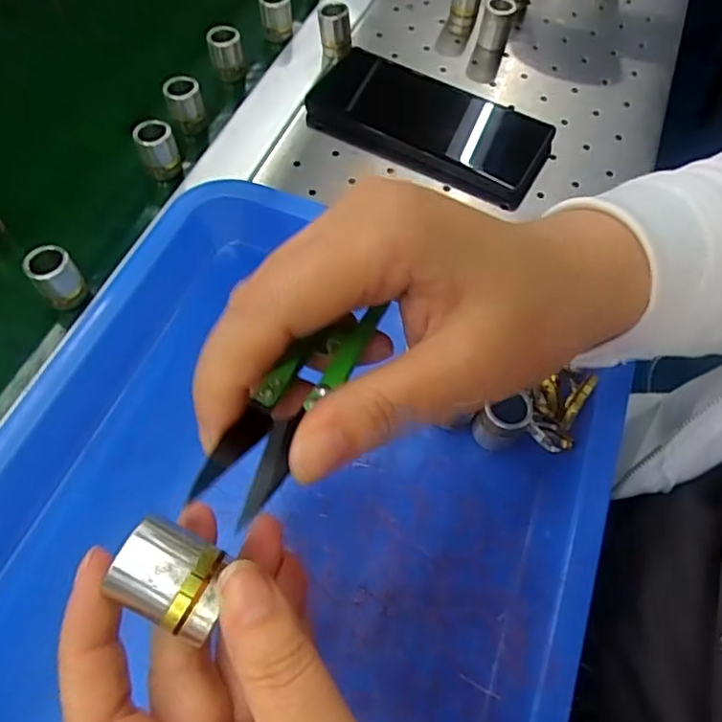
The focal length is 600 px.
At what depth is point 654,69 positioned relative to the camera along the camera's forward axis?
461mm

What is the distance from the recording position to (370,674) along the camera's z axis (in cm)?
24.3

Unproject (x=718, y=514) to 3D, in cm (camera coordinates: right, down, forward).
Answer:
(14.7, 6.3, 24.7)

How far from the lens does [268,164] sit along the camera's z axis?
15.61 inches

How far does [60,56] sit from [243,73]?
23.3 centimetres

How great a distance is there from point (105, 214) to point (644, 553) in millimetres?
360

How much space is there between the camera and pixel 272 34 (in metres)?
0.471

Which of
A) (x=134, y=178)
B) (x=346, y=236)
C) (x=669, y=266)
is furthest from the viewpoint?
(x=134, y=178)

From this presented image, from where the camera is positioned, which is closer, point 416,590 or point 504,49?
point 416,590

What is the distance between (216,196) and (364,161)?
0.390ft

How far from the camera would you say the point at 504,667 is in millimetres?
230

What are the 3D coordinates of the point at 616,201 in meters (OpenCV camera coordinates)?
(0.088, -0.055, 0.207)

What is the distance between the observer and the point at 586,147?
1.360 ft

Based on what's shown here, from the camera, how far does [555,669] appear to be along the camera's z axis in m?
0.225

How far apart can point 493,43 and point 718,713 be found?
0.451 m

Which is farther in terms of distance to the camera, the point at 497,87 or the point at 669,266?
the point at 497,87

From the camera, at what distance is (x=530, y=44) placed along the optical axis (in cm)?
47.6

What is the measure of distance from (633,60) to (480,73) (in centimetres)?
11.7

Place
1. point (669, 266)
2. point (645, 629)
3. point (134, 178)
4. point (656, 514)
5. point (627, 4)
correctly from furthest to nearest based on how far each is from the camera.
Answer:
point (627, 4)
point (134, 178)
point (656, 514)
point (645, 629)
point (669, 266)

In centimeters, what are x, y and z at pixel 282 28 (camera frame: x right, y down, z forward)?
(-6.2, -26.1, 46.8)

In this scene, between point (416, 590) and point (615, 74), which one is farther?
point (615, 74)

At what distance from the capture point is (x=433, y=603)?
0.826 ft

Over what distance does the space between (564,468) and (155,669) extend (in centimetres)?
19.1
